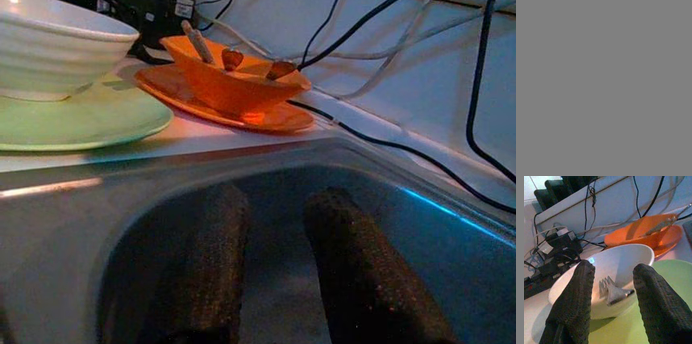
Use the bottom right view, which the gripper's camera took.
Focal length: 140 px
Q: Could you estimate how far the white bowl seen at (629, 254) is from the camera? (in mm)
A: Looks like 234 millimeters.
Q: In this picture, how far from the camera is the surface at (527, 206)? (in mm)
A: The surface at (527, 206) sits about 695 millimeters away.
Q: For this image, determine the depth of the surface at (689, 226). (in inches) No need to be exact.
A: 16 inches or so.
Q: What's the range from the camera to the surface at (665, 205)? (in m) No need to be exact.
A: About 0.48 meters.
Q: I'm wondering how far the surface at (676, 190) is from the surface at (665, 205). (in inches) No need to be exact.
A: I get 2 inches.
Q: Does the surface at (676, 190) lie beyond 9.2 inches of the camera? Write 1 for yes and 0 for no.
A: 1
